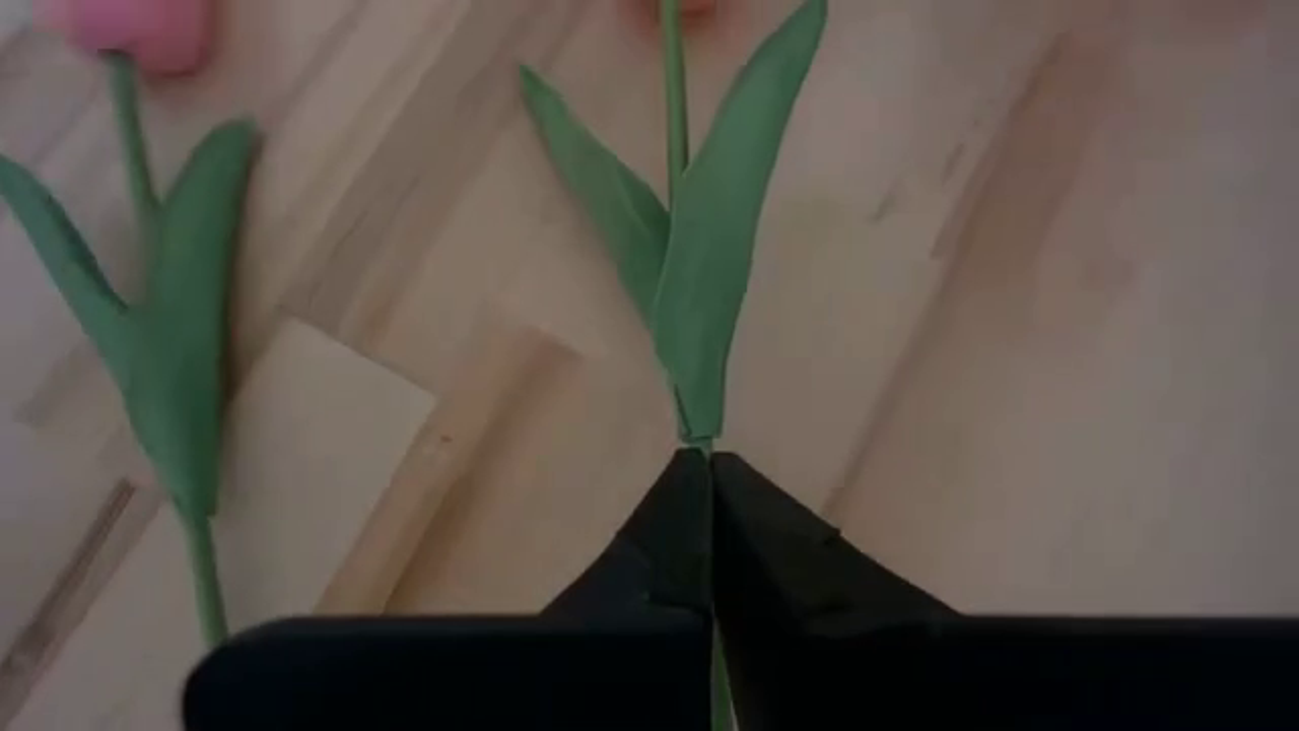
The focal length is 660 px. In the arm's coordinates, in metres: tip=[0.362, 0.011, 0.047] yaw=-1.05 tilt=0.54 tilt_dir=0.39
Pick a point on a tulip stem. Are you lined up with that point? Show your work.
Tulip stem: pixel (118, 61)
Going straight down, the gripper lands at: (680, 490)
Error right in the picture ~ -0.138 m
Error up in the picture ~ 0.101 m
Picture right, in the arm's axes = (cos(yaw), sin(yaw)) = (cos(-1.05), sin(-1.05)) = (0.498, -0.867)
Picture up, in the arm's axes = (-sin(yaw), cos(yaw)) = (0.867, 0.498)
Move = error right * picture right + error up * picture up = -0.138 * (0.498, -0.867) + 0.101 * (0.867, 0.498) = (0.019, 0.170) m
Target = tip + move = (0.362, 0.011) + (0.019, 0.170) = (0.381, 0.181) m
Distance to move = sqrt(0.019**2 + 0.170**2) = 0.171 m
Lined up (within 0.02 m)? 0.171 >= 0.02, so no
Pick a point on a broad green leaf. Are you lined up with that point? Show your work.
Broad green leaf: pixel (173, 388)
Going straight down, the gripper lands at: (680, 490)
Error right in the picture ~ -0.116 m
Error up in the picture ~ 0.021 m
Picture right, in the arm's axes = (cos(yaw), sin(yaw)) = (cos(-1.05), sin(-1.05)) = (0.498, -0.867)
Picture up, in the arm's axes = (-sin(yaw), cos(yaw)) = (0.867, 0.498)
Move = error right * picture right + error up * picture up = -0.116 * (0.498, -0.867) + 0.021 * (0.867, 0.498) = (-0.040, 0.111) m
Target = tip + move = (0.362, 0.011) + (-0.040, 0.111) = (0.322, 0.122) m
Distance to move = sqrt((-0.040)**2 + 0.111**2) = 0.118 m
Lined up (within 0.02 m)? 0.118 >= 0.02, so no
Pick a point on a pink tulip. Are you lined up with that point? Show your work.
Pink tulip: pixel (151, 29)
Going straight down, the gripper lands at: (680, 490)
Error right in the picture ~ -0.122 m
Error up in the picture ~ 0.101 m
Picture right, in the arm's axes = (cos(yaw), sin(yaw)) = (cos(-1.05), sin(-1.05)) = (0.498, -0.867)
Picture up, in the arm's axes = (-sin(yaw), cos(yaw)) = (0.867, 0.498)
Move = error right * picture right + error up * picture up = -0.122 * (0.498, -0.867) + 0.101 * (0.867, 0.498) = (0.027, 0.156) m
Target = tip + move = (0.362, 0.011) + (0.027, 0.156) = (0.389, 0.167) m
Distance to move = sqrt(0.027**2 + 0.156**2) = 0.158 m
Lined up (within 0.02 m)? 0.158 >= 0.02, so no
